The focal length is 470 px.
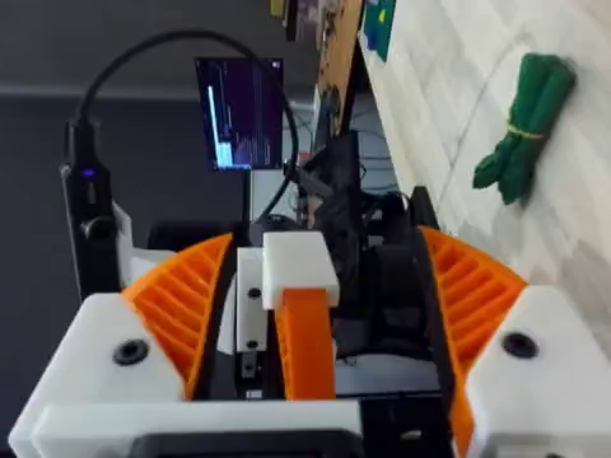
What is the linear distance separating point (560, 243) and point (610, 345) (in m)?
0.065

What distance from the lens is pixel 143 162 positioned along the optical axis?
1.955 metres

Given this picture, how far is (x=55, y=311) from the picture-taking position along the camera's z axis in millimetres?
1662

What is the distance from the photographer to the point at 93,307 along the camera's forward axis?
0.155 meters

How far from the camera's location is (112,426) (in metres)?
0.114

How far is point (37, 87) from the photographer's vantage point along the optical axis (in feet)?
6.543

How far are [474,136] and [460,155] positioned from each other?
30 millimetres

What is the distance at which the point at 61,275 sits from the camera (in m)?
1.708

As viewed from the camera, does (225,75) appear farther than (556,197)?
Yes

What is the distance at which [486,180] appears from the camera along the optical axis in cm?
31.9

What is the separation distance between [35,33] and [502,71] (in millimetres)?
2289

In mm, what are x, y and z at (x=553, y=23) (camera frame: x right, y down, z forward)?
(154, -128, 285)

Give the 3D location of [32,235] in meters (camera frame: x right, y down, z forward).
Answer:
(-1.017, 0.026, 1.745)

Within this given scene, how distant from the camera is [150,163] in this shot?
1962 millimetres

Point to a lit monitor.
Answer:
[238, 113]

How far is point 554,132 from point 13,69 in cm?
230.4

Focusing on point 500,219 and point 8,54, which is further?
point 8,54

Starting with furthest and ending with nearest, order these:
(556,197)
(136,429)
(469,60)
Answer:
(469,60), (556,197), (136,429)
